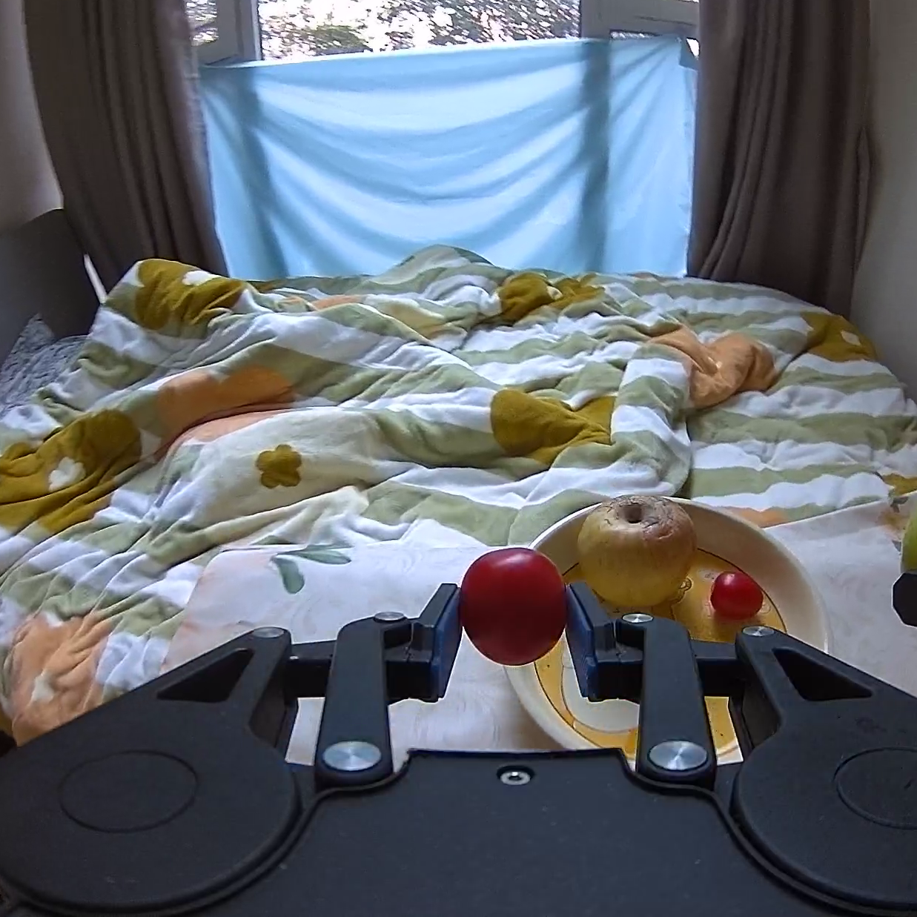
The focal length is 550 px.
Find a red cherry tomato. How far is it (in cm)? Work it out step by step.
Location: (513, 590)
Edges: (512, 548), (512, 665)
Size in the image = 665 - 548 = 117 px
Real size ≈ 3.0 cm
Distance from the camera = focal length · real size / size in the image = 550 · 3.0 / 117 = 14.1 cm
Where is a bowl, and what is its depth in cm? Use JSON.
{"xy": [727, 540], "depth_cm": 35.3}
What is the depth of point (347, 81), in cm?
109.9
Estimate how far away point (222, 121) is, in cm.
110.8
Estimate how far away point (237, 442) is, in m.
0.707
